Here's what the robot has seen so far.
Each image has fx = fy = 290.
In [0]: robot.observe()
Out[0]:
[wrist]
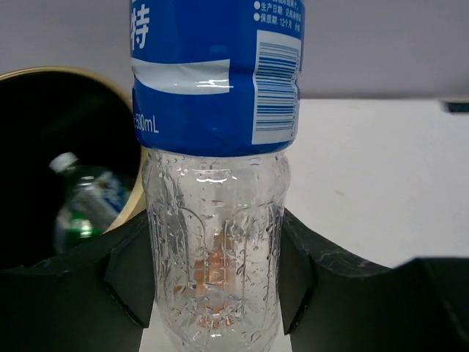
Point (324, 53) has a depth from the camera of 20.4 inches.
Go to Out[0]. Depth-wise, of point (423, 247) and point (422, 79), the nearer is point (423, 247).
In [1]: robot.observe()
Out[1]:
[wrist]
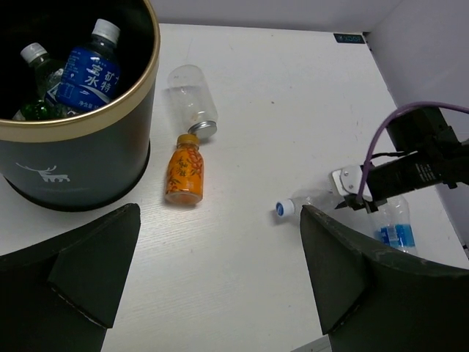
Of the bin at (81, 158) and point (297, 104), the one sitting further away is point (297, 104).
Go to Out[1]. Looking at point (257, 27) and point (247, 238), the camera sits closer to point (247, 238).
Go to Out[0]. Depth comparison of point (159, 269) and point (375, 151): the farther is point (375, 151).
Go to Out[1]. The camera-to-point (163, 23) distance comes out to 24.9 inches.
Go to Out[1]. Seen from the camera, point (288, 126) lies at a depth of 25.4 inches.
